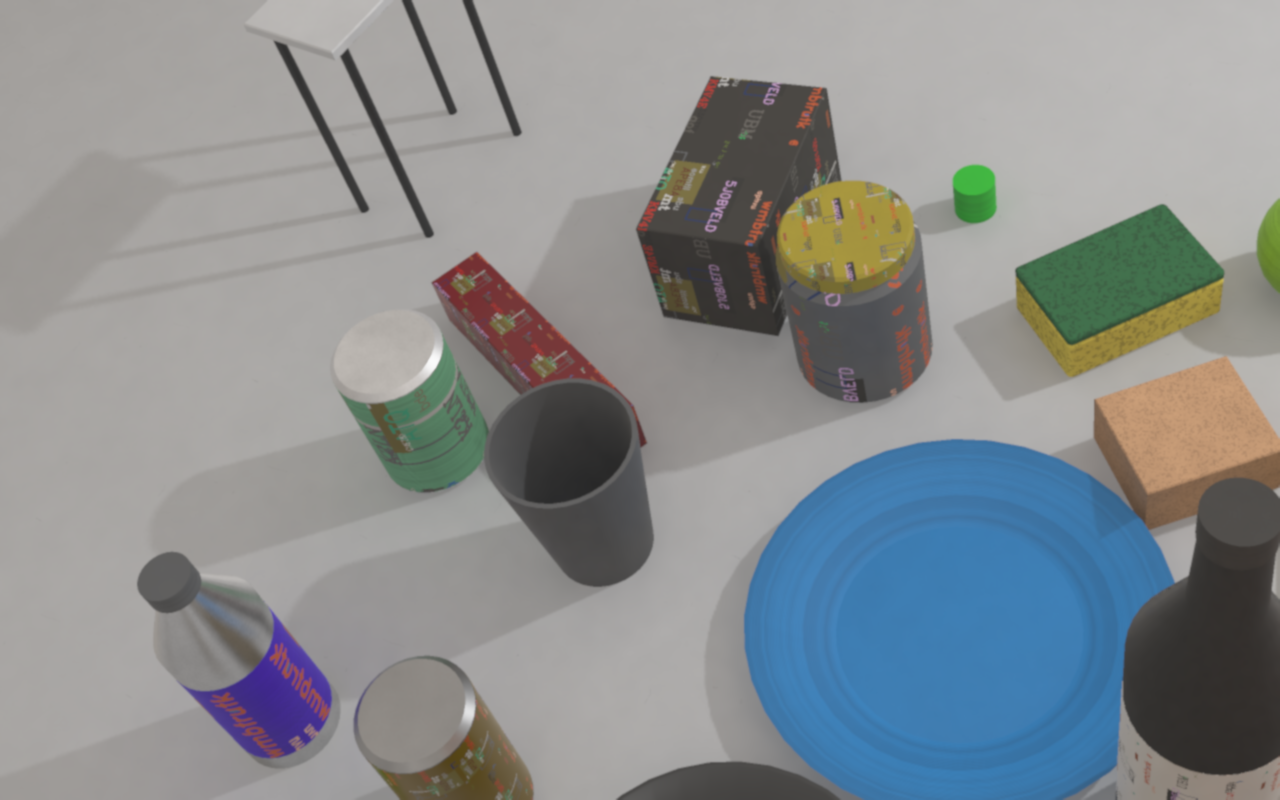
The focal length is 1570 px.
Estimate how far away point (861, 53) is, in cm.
121.3
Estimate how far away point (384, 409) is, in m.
0.968
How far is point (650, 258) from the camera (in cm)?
104.4
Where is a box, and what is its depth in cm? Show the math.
Location: (1184, 439)
Edges: (1110, 468), (1265, 417)
Apparent size = sqrt((1265 - 1110)^2 + (468 - 417)^2) = 163 px
True size ≈ 9.0 cm
Distance from the camera = focal length * true size / apparent size = 1570 * 9.0 / 163 = 86.7 cm
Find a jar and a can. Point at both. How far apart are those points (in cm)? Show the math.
Jar: pixel (855, 290), depth ≈ 92.7 cm
Can: pixel (410, 400), depth ≈ 96.8 cm
Difference in the image plane ≈ 27.6 cm
Depth difference = 96.8 - 92.7 = 4.1 cm
Distance = sqrt(difference in the image plane^2 + depth difference^2) = sqrt(27.6^2 + 4.1^2) = 27.9 cm
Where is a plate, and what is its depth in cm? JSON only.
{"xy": [951, 623], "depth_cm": 90.5}
